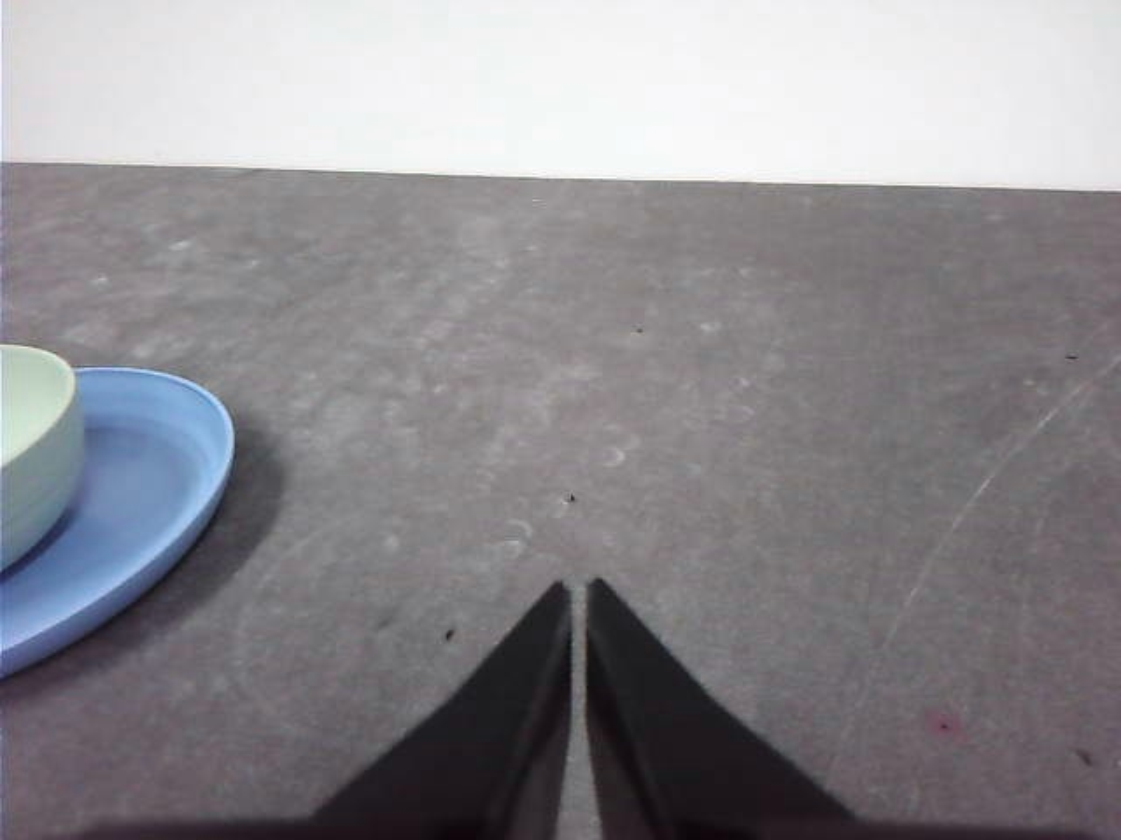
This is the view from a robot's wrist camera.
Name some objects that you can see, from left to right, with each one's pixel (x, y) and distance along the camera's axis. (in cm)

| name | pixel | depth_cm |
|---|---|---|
| light green bowl | [41, 419] | 33.0 |
| blue plate | [156, 466] | 36.5 |

